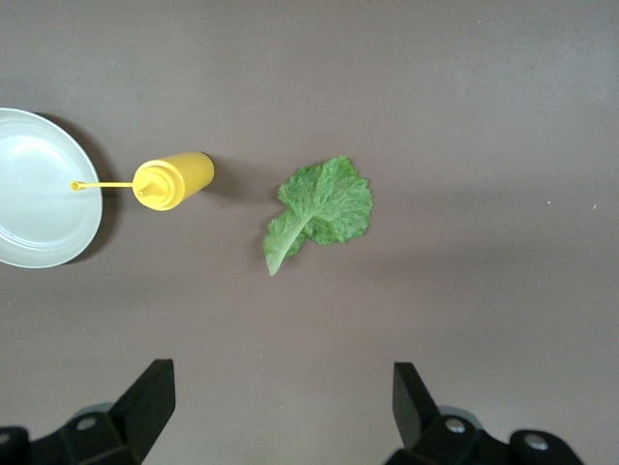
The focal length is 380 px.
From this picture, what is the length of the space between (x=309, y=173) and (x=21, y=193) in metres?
0.372

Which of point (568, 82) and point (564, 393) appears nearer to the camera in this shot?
point (568, 82)

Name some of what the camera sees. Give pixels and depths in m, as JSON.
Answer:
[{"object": "lettuce leaf", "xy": [319, 207], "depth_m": 0.479}]

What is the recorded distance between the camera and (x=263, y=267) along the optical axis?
522 mm

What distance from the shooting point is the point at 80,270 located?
0.518 metres

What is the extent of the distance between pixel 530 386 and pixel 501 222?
27.7 cm

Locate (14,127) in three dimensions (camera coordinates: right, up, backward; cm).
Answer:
(-36.2, 13.0, -45.3)

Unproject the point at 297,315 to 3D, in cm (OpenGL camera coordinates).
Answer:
(-2.1, -11.7, -54.2)

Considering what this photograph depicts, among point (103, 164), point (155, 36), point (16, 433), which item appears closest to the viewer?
point (16, 433)

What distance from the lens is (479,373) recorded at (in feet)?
1.881

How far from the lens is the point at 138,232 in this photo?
506 millimetres

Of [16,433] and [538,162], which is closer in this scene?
[16,433]

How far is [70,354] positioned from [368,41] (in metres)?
0.603

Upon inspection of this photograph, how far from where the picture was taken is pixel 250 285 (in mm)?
528

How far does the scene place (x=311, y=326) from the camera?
547 millimetres

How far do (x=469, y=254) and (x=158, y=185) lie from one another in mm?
410

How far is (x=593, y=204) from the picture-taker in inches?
19.93

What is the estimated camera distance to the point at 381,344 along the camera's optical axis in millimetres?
557
